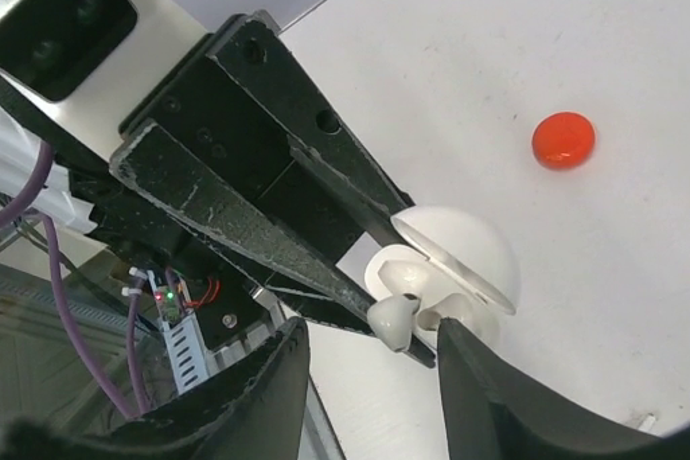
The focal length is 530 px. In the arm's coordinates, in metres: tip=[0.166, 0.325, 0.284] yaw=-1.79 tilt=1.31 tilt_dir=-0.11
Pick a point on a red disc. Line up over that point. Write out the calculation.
Red disc: pixel (562, 140)
Where the gripper would land: (384, 335)
Gap right in the picture ≈ 0.065 m
Gap up in the picture ≈ 0.218 m
Picture right, in the arm's axes = (cos(yaw), sin(yaw)) = (cos(-1.79), sin(-1.79)) = (-0.217, -0.976)
Picture up, in the arm's axes = (-sin(yaw), cos(yaw)) = (0.976, -0.217)
Move = gap right × picture right + gap up × picture up = 0.065 × (-0.217, -0.976) + 0.218 × (0.976, -0.217) = (0.199, -0.111) m
Goal = tip + move = (0.166, 0.325) + (0.199, -0.111) = (0.365, 0.214) m
Length of the move = √(0.199² + (-0.111)²) = 0.228 m
Already lined up (within 0.02 m)? 0.228 ≥ 0.02, so no
